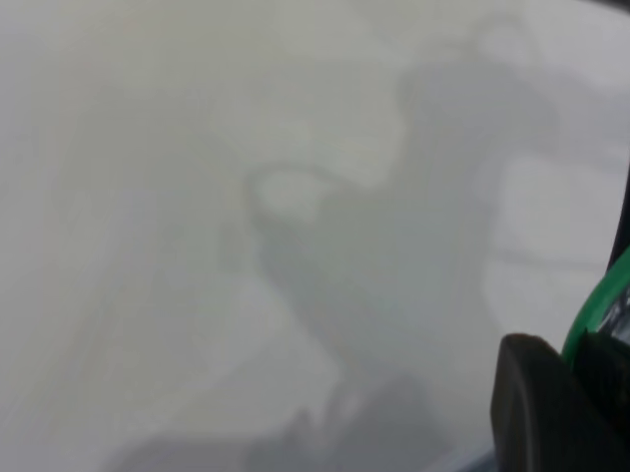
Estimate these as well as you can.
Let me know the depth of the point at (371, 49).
36.6 centimetres.
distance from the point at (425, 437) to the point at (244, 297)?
10.8 centimetres.
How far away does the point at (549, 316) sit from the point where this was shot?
32.2 centimetres.
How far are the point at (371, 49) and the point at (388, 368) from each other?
18.9 centimetres.
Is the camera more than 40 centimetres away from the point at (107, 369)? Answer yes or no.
No.
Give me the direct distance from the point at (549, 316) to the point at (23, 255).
26.1 centimetres.
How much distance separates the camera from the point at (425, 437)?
28.6 centimetres.
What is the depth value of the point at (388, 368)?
29.5 centimetres.
